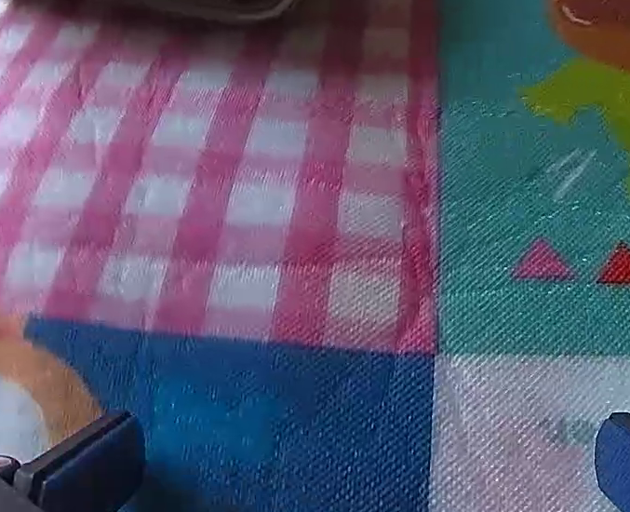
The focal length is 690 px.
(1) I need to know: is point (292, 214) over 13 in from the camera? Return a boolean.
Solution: false
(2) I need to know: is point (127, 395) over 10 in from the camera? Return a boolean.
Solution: false
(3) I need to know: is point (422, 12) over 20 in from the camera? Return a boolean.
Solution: false
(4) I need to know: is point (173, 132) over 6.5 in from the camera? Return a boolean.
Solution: true
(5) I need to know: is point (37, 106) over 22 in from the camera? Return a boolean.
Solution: false
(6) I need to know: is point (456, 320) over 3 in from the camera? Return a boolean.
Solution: true
